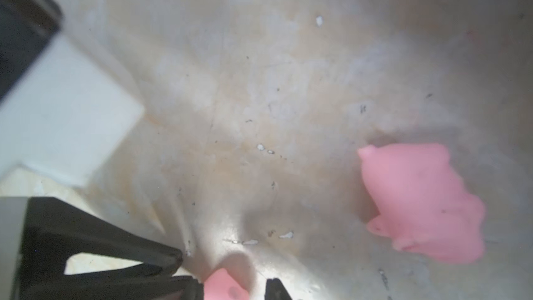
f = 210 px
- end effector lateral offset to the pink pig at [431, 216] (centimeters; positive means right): 7
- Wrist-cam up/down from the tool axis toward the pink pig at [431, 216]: up
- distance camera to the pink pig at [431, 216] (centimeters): 7
